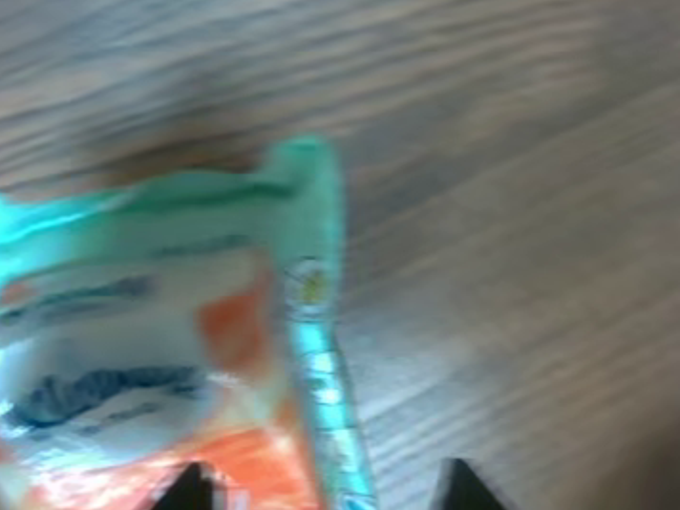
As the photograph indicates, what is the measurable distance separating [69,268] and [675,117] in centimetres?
23.7

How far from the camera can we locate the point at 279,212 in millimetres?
118

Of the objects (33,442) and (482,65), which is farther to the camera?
(482,65)

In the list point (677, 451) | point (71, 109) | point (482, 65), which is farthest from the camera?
point (677, 451)

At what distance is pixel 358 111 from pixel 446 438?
0.145 meters

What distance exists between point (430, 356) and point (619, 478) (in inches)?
4.82

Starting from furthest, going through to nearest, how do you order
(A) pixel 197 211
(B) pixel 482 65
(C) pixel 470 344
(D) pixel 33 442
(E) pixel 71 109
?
(C) pixel 470 344 → (B) pixel 482 65 → (E) pixel 71 109 → (A) pixel 197 211 → (D) pixel 33 442

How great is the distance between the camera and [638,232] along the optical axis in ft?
0.859

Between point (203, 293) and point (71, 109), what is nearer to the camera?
point (203, 293)

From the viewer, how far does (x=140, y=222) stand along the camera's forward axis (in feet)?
0.379

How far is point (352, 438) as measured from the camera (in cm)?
13.4

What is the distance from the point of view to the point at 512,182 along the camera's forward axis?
24.5cm

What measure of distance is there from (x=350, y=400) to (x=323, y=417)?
0.135 meters

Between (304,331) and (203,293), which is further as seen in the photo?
(304,331)

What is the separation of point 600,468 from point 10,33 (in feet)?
0.992

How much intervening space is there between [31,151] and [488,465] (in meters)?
0.227

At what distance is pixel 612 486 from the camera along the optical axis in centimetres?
29.8

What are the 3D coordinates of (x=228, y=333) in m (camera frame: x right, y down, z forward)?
(-0.017, 0.012, 0.095)

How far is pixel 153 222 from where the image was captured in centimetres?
11.5

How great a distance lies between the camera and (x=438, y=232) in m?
0.244

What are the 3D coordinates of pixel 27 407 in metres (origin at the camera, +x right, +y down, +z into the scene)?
(-0.048, 0.024, 0.093)

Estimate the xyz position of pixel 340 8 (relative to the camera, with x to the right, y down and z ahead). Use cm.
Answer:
(0.0, -8.4, 21.5)

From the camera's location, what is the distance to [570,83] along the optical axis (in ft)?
0.782
